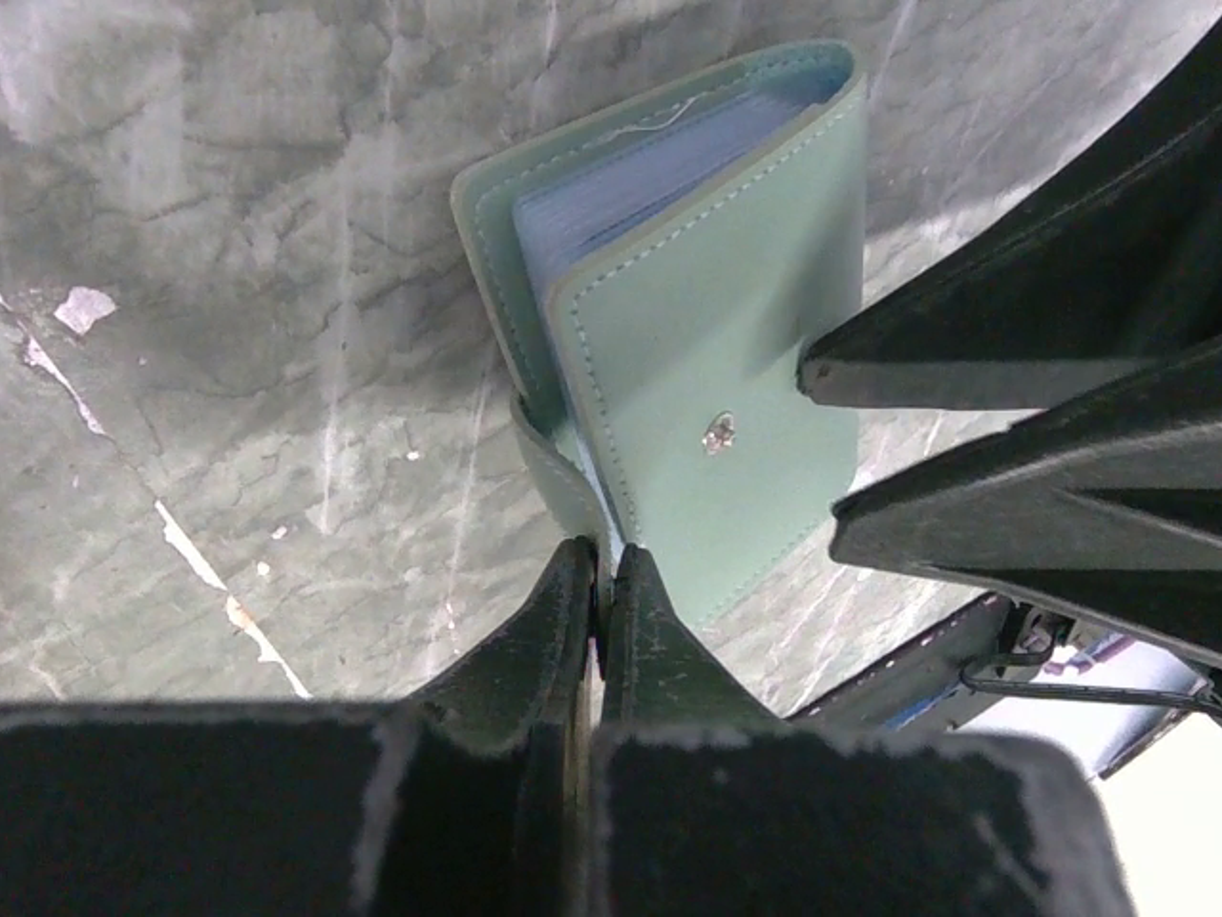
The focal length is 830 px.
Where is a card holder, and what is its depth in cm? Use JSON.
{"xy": [663, 224], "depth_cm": 12.1}
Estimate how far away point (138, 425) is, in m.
0.131
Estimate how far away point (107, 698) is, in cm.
16.0
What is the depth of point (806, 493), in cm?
19.2
